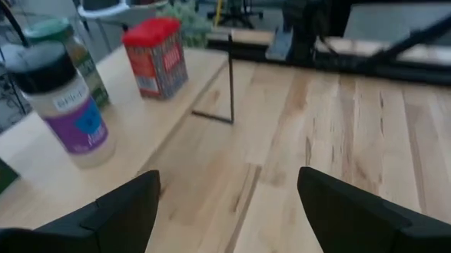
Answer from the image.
How far ahead of your fingertips is the green-lidded jar at (54, 29), counting only the way the gripper faces?
A: 8 centimeters
B: 16 centimeters
C: 32 centimeters
D: 4 centimeters
B
What left-right and up-down translation of the end effector aligns it with the green-lidded jar at (54, 29), leaving depth alone?
A: right: 16 centimeters / down: 7 centimeters
B: right: 16 centimeters / up: 7 centimeters
C: left: 16 centimeters / up: 7 centimeters
D: left: 16 centimeters / down: 7 centimeters
C
